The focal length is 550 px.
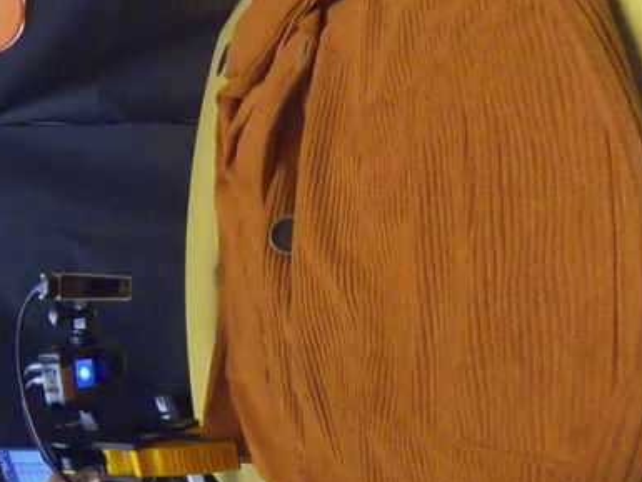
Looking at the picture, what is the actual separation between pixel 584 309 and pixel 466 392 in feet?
0.16

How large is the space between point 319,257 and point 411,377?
8.3 cm

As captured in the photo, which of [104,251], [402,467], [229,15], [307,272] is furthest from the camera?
[104,251]

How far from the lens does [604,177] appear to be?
0.11m

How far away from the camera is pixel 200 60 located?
97.5 cm

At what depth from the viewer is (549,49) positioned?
134mm

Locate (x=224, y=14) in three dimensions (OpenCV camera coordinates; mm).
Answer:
(-204, -437, 845)

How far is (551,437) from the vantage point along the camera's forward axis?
0.369 feet

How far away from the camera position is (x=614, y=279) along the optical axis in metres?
0.10

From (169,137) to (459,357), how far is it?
44.04 inches

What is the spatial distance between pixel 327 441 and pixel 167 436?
211mm

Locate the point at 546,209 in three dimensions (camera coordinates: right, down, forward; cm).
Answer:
(5.5, -1.0, 12.6)

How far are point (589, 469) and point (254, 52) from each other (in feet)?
1.36

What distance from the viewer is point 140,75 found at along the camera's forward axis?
96.6 cm

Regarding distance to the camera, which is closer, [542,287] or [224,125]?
[542,287]

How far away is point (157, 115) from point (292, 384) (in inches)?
40.12

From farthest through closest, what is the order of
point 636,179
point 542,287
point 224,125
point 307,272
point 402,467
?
point 224,125, point 307,272, point 402,467, point 542,287, point 636,179

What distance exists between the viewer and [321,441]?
231 millimetres

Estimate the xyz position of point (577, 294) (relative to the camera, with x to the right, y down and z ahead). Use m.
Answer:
(0.059, 0.013, 0.113)

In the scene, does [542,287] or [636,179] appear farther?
[542,287]

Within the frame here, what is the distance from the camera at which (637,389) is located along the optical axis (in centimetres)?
9.3

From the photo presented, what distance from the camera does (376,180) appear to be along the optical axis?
210 mm

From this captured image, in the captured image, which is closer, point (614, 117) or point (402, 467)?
point (614, 117)
